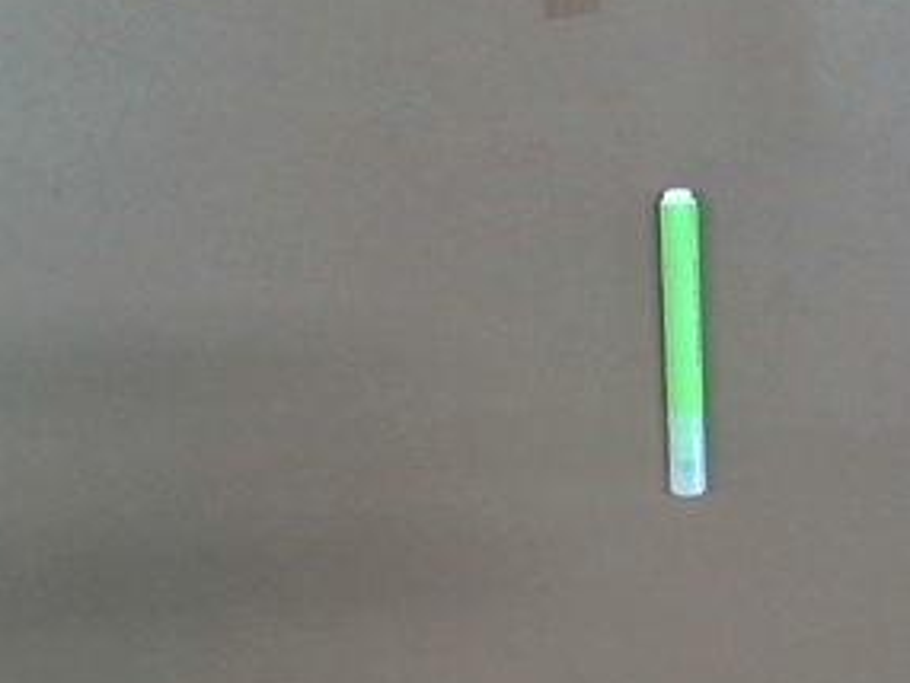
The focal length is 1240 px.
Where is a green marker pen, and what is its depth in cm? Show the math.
Pixel: (681, 343)
Endpoints: (679, 189), (686, 495)
Span in the image = sqrt((686 - 679)^2 + (495 - 189)^2) = 306 px
Physical span: about 13.4 cm
Depth = focal length * physical span / span in the image = 1240 * 13.4 / 306 = 54.3 cm
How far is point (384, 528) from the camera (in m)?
0.55
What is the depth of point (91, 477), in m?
0.55
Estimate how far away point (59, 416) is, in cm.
54.6
